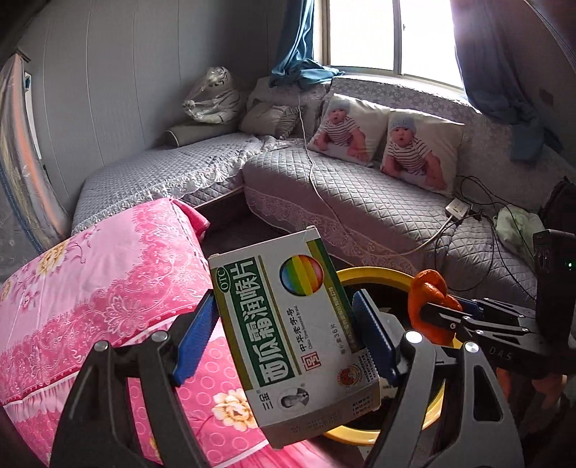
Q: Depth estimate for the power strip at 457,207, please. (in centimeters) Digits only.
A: 69.4
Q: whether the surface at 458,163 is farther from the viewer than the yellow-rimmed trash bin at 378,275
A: yes
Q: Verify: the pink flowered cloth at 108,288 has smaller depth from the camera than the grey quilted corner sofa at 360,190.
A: yes
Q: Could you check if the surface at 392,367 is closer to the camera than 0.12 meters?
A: yes
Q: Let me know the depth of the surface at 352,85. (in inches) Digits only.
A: 45.2
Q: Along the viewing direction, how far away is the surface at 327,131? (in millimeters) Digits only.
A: 1111
